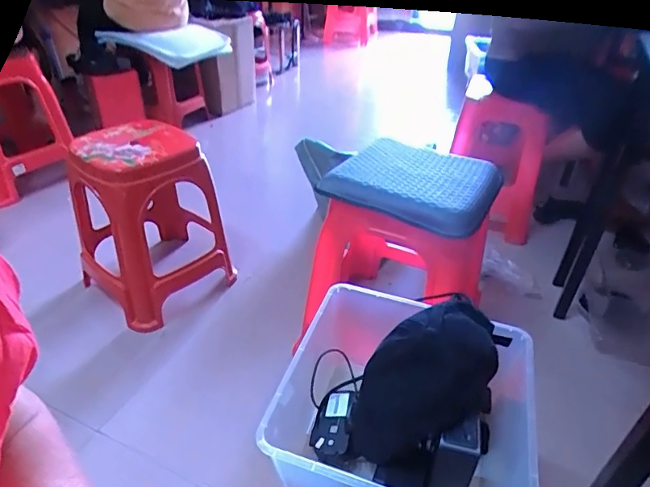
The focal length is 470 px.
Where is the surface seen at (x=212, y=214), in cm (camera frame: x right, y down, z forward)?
(-31.4, -8.0, 130.1)

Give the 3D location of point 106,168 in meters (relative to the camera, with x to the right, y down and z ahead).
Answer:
(-0.502, -0.172, 1.073)

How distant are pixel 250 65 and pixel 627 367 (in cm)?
213.7

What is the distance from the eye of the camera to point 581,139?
1.53 m

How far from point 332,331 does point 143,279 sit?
0.65 metres

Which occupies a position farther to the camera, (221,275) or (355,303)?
(221,275)

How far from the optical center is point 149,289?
3.898 ft

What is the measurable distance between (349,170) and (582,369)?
0.87 metres

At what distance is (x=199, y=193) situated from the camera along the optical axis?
1.26 meters

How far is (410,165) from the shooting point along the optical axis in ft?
3.25

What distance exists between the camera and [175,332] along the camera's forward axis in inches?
50.22

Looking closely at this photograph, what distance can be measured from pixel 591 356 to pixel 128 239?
4.142 ft

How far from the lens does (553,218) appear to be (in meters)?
1.83

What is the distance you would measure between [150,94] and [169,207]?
1222mm

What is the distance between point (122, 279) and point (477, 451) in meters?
0.95

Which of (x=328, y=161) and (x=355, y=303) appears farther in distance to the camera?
(x=328, y=161)

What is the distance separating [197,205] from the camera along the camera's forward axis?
1.33 meters

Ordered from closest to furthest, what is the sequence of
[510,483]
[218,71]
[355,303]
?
1. [510,483]
2. [355,303]
3. [218,71]

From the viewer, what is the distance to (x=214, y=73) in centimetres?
242.9

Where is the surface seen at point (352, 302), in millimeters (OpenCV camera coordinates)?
(42, 92, 727)

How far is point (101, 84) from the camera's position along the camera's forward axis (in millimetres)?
1984

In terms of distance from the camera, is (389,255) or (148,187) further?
(389,255)

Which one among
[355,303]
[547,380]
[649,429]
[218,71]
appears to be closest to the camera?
[649,429]
